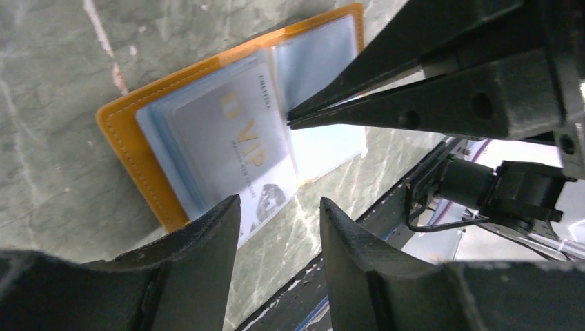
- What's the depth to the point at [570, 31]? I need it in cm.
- Roughly 6.8 cm.
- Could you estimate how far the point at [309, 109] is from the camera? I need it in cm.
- Close to 15.6 cm.
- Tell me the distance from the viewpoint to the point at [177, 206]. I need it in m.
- Roughly 0.141 m from the viewpoint.
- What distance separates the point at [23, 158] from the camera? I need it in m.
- It's roughly 0.101 m from the lens.
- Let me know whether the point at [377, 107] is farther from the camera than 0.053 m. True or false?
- True
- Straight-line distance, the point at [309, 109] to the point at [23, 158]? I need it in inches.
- Roughly 4.7 in in a straight line.
